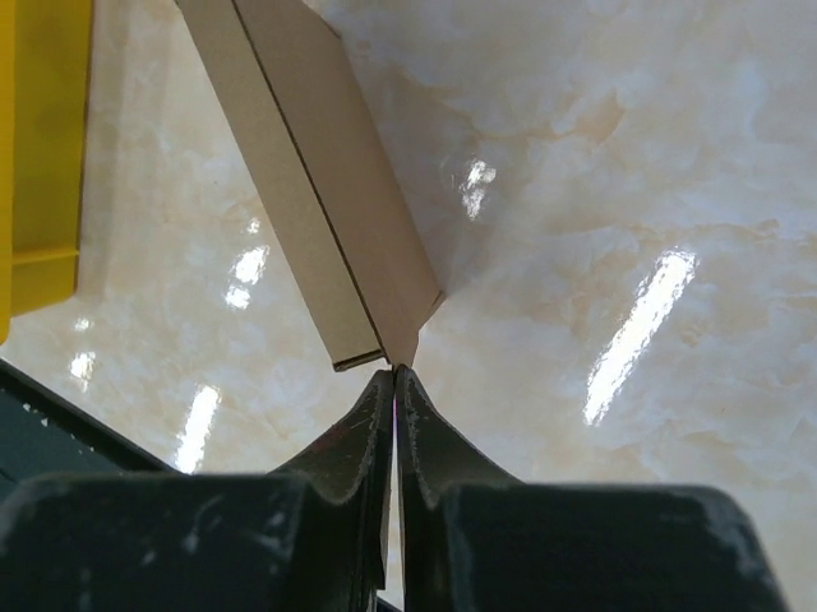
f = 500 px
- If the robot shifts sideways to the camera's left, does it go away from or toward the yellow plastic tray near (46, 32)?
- Toward
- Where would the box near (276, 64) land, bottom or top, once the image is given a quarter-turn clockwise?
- Top
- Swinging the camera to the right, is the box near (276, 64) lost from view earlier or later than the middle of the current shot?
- Earlier
